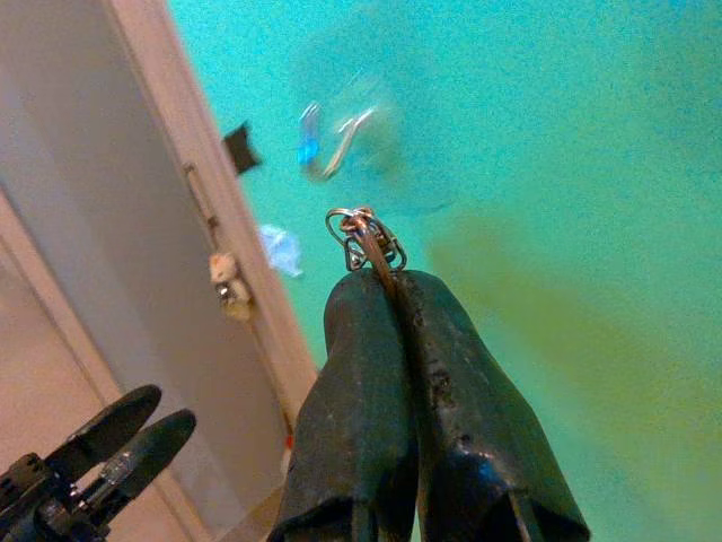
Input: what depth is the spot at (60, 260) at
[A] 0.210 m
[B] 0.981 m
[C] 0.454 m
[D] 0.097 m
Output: B
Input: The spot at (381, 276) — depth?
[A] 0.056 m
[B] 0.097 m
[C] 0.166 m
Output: B
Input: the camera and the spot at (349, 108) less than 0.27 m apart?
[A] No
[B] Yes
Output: B
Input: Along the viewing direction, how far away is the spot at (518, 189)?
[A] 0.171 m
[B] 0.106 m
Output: B
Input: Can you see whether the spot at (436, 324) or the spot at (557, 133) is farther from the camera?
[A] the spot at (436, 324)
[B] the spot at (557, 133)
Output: B
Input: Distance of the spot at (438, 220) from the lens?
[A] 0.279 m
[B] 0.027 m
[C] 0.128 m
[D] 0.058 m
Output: C
